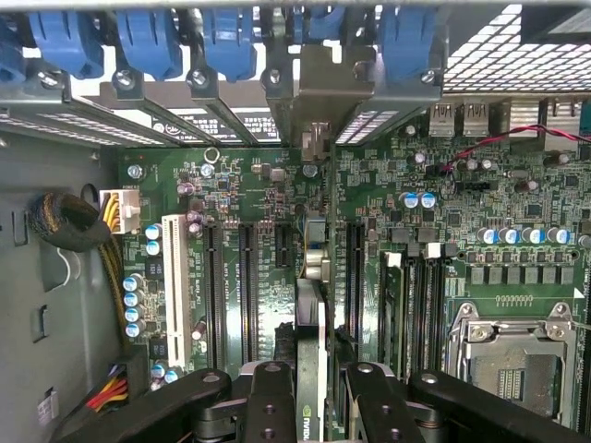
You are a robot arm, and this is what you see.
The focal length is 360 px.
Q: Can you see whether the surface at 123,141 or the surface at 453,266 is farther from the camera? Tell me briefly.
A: The surface at 453,266 is further.
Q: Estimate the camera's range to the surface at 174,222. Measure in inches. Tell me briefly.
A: Its depth is about 7.8 inches.
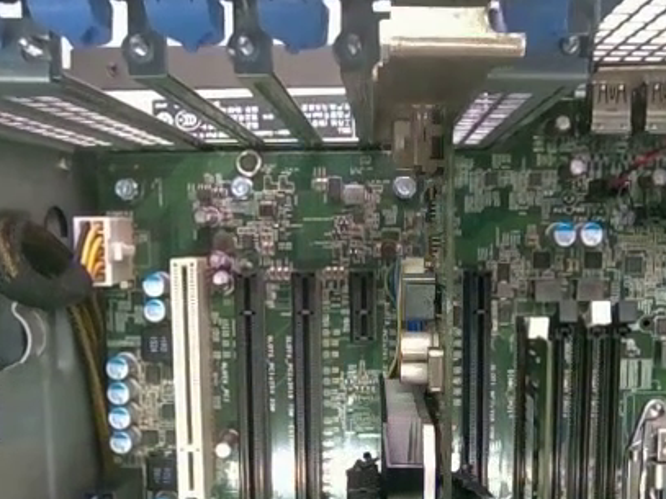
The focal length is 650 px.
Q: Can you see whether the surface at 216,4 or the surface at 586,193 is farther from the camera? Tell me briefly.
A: The surface at 586,193 is further.
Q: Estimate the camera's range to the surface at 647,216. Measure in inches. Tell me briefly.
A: Its depth is about 8.6 inches.
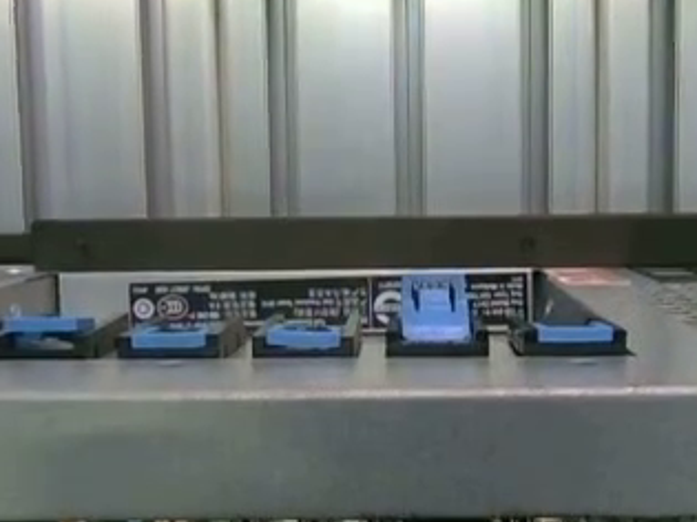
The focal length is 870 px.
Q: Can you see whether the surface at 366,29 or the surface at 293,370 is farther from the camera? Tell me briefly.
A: The surface at 366,29 is further.
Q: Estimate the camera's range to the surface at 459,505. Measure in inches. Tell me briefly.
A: Its depth is about 4.3 inches.
